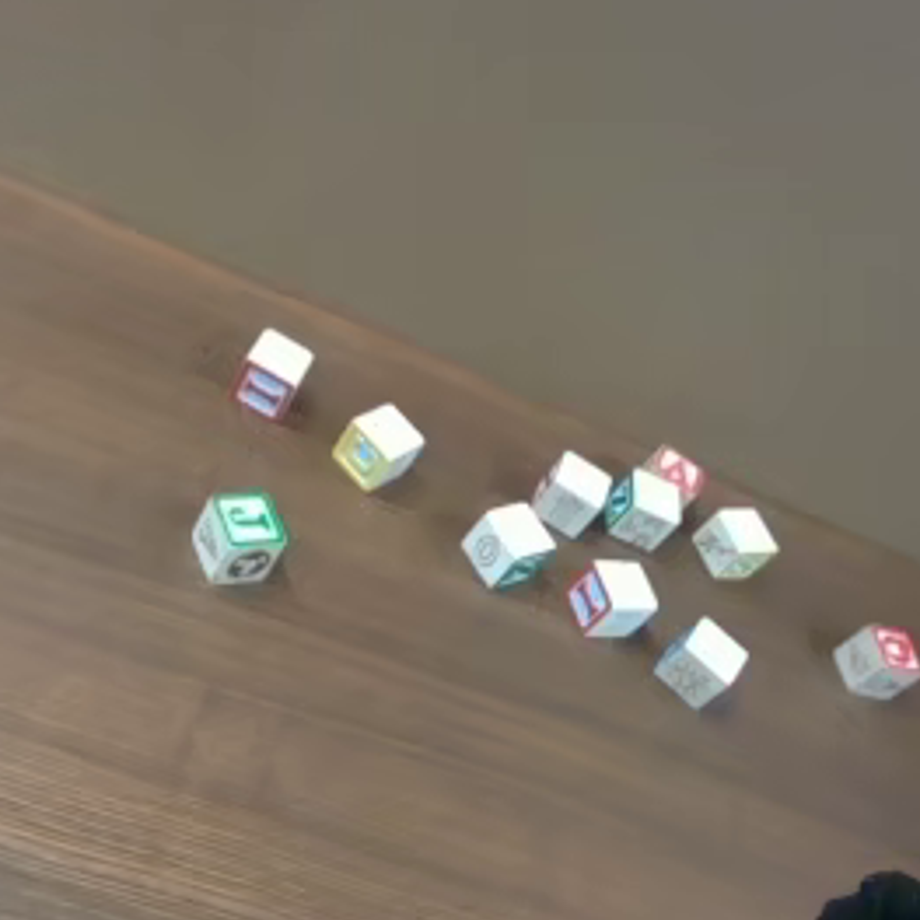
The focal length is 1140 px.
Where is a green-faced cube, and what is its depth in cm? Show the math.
Pixel: (239, 526)
Edge pixels: (194, 536), (285, 536)
Apparent size = 285 − 194 = 91 px
Real size ≈ 4.2 cm
Depth = focal length × real size ÷ apparent size = 1140 × 4.2 ÷ 91 = 52.6 cm
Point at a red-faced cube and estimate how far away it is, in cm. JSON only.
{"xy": [278, 358], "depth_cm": 58.8}
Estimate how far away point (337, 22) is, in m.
0.56
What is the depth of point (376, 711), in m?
0.51
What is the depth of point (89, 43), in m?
0.58
